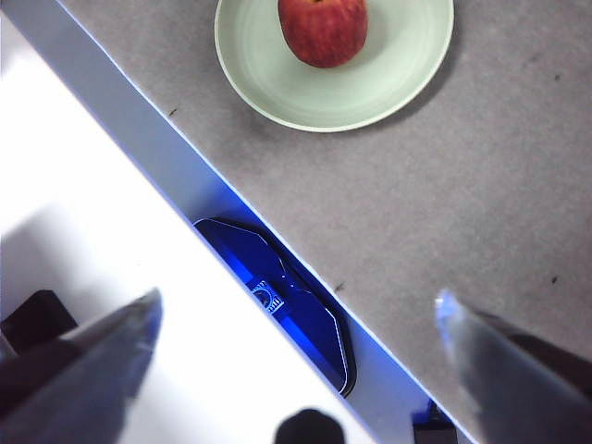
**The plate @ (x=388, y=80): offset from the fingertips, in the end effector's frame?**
right: 7.3 cm, up: 5.5 cm, forward: 26.2 cm

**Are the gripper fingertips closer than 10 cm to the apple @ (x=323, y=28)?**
no

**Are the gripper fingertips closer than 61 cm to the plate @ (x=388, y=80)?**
yes

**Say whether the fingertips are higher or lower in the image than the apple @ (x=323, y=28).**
lower

